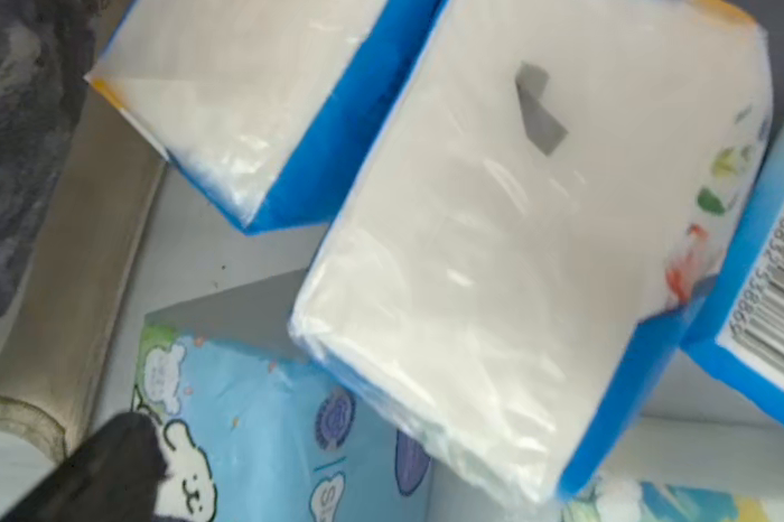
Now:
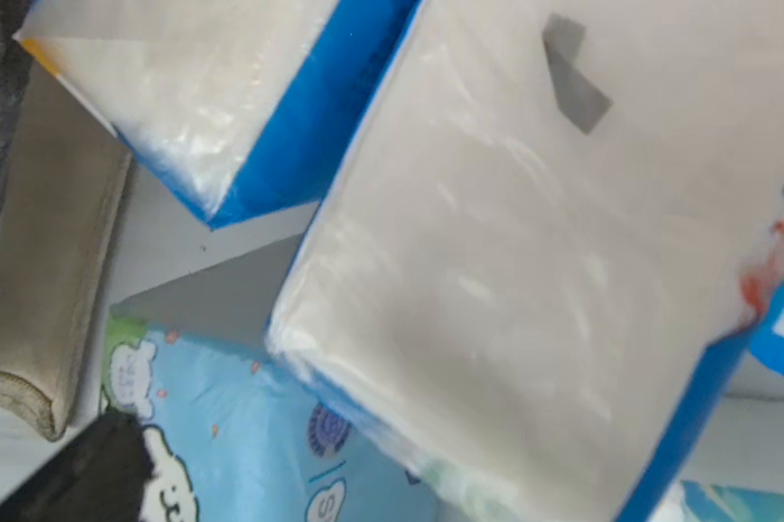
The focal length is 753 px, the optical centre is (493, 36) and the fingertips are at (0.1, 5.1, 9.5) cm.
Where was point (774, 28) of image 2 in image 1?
[690, 75]
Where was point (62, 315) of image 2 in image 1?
[78, 348]
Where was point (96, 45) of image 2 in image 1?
[156, 84]
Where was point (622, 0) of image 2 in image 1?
[576, 52]
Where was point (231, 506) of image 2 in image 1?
[246, 490]
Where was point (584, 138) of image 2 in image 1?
[545, 159]
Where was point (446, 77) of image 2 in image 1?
[439, 112]
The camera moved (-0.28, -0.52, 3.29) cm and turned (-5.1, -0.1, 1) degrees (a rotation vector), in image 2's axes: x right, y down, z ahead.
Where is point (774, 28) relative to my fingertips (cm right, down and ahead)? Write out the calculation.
In image 1: (690, 75)
Lens distortion: small
With the camera's turn undone = (690, 75) rotated by (5.1, 0.1, -1) degrees = (691, 4)
Parallax in x = 691 - 774 = -83 px
Pixels from centre = 691 - 493 = 198 px
Depth = (focal length × move right - pixels from centre × move ahead) / parallax = (753 × (-0.28) - 198 × 3.29) / (-83) = (-210.84 - 651.42) / (-83) = -862.26 / (-83) = 10.4 cm
Right of the camera = (x - centre x) × depth / focal length = (774 - 493) × 10.4 / 753 = 3.9 cm
Down from the camera = (y - centre y) × depth / focal length = (28 - 36) × 10.4 / 753 = -0.1 cm
Offset = (right, down, depth) - fingertips = (3.9, -0.1, 10.4) - (0.1, 5.1, 9.5) = (3.8, -5.2, 0.9) cm
Would closing now pinch that exact spot? no
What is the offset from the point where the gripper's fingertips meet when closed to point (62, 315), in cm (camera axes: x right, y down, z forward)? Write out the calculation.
In image 1: (78, 348)
Lens distortion: small
With the camera's turn undone = (78, 348) rotated by (5.1, 0.1, -1) degrees = (98, 279)
Parallax in x = 98 - 62 = 36 px
Pixels from centre = 98 - 493 = -395 px
Depth = (focal length × move right - pixels from centre × move ahead) / parallax = (753 × (-0.28) - (-395) × 3.29) / 36 = (-210.84 - (-1299.55)) / 36 = 1088.71 / 36 = 30.2 cm
Right of the camera ≈ -17.3 cm
Down from the camera ≈ 10.5 cm
Offset = (right, down, depth) - fingertips = (-17.3, 10.5, 30.2) - (0.1, 5.1, 9.5) = (-17.4, 5.4, 20.7) cm
Would closing now pinch that exact spot? no
